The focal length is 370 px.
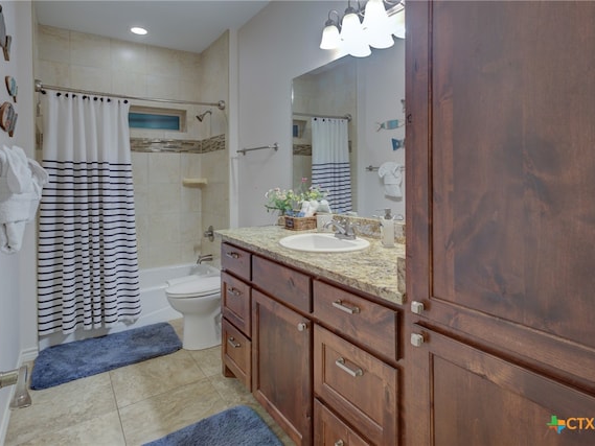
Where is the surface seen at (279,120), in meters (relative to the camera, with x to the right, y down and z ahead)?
(-0.12, -0.72, 2.58)

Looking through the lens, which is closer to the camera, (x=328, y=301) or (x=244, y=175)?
(x=328, y=301)

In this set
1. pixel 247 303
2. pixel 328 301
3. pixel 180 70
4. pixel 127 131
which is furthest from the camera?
pixel 180 70

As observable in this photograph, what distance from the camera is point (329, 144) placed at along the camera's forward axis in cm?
218

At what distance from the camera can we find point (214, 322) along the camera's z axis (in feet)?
8.81

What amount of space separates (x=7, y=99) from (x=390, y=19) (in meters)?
1.97

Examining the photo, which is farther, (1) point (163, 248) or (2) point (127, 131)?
(1) point (163, 248)

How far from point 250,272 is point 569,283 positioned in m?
1.34

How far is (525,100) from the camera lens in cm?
68

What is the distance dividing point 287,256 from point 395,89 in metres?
0.97

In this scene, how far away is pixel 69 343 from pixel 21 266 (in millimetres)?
687

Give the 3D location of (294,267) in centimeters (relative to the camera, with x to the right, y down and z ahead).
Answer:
(-1, 18, 144)

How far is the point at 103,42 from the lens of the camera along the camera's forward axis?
127 inches

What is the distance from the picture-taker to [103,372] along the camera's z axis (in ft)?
7.61

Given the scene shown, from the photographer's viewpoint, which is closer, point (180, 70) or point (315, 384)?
point (315, 384)

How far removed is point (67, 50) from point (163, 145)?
1048 millimetres

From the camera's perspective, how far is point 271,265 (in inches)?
62.8

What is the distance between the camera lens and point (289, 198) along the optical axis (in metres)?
2.33

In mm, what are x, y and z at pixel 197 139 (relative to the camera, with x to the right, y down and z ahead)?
(-1013, -845, 3713)

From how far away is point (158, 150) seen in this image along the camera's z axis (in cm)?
354

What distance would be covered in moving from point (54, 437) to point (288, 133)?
2090 mm

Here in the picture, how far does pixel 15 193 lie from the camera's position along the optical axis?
3.89ft

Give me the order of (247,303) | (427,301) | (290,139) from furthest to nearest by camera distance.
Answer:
1. (290,139)
2. (247,303)
3. (427,301)
